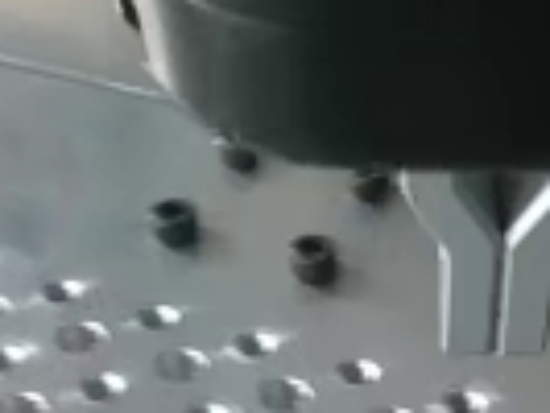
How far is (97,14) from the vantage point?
0.33 m

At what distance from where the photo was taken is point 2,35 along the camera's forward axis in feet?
1.07

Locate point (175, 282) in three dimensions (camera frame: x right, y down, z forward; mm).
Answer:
(-19, 15, 243)

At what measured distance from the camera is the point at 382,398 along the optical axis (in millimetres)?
216

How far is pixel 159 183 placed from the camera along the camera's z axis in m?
0.27

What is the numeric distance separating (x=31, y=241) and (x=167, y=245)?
0.03 m

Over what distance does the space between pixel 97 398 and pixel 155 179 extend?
0.07m

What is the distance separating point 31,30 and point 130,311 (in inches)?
4.52

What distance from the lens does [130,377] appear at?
22.2 centimetres

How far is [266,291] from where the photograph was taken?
0.24 metres

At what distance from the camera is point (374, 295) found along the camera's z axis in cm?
24.0

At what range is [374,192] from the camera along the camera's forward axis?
26.5 centimetres

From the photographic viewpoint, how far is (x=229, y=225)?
0.26 m

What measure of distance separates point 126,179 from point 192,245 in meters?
0.03

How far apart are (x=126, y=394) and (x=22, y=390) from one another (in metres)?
0.02

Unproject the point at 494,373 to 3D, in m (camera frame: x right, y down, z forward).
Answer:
(0.039, 0.030, 0.221)

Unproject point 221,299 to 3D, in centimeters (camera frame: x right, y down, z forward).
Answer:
(-1.0, 1.8, 23.9)
